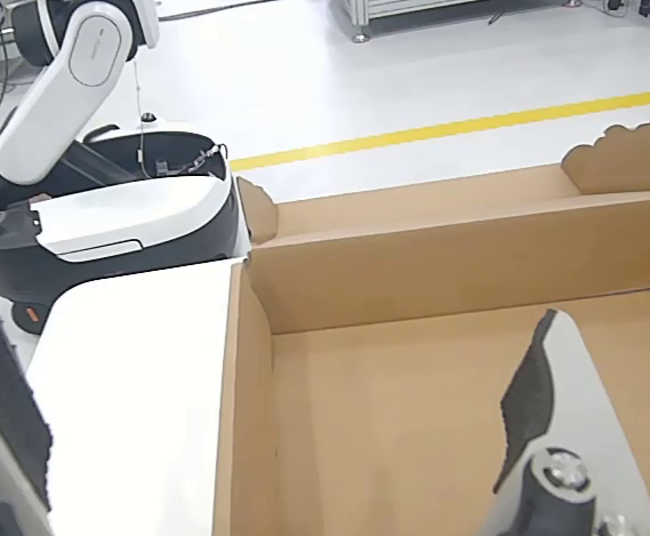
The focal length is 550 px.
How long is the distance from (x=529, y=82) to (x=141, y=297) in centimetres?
228.2

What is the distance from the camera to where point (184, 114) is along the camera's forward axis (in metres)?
2.47

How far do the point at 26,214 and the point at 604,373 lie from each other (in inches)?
52.35

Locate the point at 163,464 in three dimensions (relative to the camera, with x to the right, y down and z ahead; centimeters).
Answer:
(-10.1, 12.4, 33.0)

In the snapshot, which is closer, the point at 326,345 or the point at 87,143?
the point at 326,345

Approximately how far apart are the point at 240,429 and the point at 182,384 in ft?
0.44

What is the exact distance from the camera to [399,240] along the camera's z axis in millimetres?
372

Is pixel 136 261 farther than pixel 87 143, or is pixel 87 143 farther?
pixel 87 143

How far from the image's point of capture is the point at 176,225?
1.26 meters

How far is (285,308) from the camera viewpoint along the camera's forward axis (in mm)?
384

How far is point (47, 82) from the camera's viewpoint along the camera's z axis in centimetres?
117.2

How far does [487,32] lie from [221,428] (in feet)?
9.74

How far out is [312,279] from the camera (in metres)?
0.38

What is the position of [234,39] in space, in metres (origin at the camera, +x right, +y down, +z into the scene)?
(-0.521, -1.327, 3.150)

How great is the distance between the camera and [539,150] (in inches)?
76.60

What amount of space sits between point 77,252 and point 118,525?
104.0cm

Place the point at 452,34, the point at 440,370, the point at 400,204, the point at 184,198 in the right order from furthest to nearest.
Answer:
1. the point at 452,34
2. the point at 184,198
3. the point at 400,204
4. the point at 440,370

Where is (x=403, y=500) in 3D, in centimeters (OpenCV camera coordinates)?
(4.1, 12.0, 28.5)

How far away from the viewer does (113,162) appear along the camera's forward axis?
1536 millimetres

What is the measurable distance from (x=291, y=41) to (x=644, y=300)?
294.7 centimetres

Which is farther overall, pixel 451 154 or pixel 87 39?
pixel 451 154

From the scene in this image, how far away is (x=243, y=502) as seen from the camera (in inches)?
9.15

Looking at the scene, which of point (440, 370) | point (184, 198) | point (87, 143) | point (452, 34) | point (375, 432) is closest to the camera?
point (375, 432)
